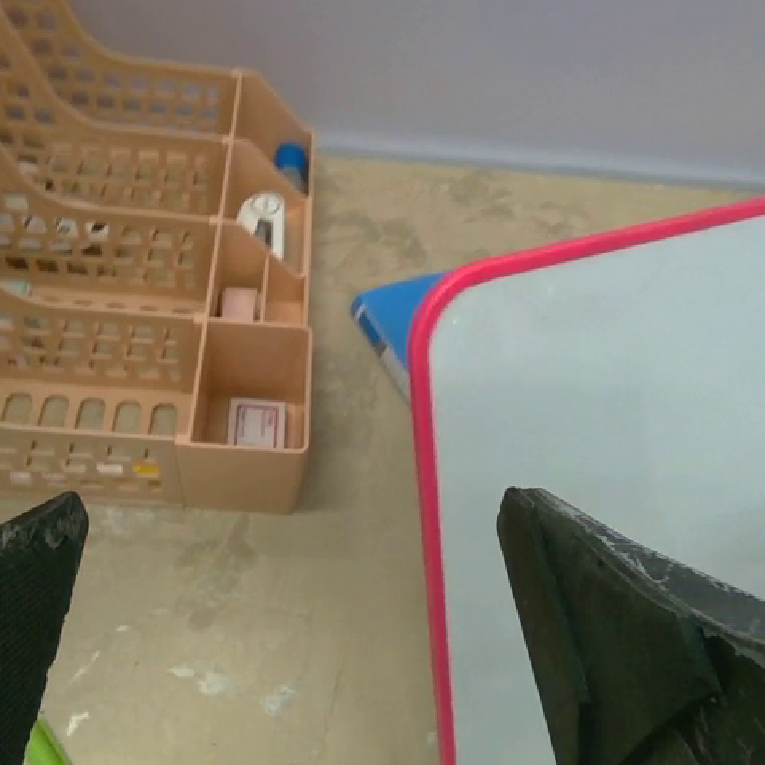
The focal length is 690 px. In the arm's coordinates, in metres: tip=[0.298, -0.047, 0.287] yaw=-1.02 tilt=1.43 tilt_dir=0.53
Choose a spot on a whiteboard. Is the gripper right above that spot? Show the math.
Whiteboard: at (722, 370)
Where the gripper would land: (257, 714)
Gap right in the image ≈ 0.164 m
Gap up in the image ≈ 0.091 m
Image right, in the arm's axes = (cos(yaw), sin(yaw)) = (cos(-1.02), sin(-1.02)) = (0.523, -0.852)
Image up, in the arm's axes = (-sin(yaw), cos(yaw)) = (0.852, 0.523)
Move = gap right × image right + gap up × image up = 0.164 × (0.523, -0.852) + 0.091 × (0.852, 0.523) = (0.163, -0.092) m
Goal = tip + move = (0.298, -0.047) + (0.163, -0.092) = (0.461, -0.139) m
Distance to move = √(0.163² + (-0.092)²) = 0.187 m
Lined up (within 0.02 m)? 0.187 ≥ 0.02, so no
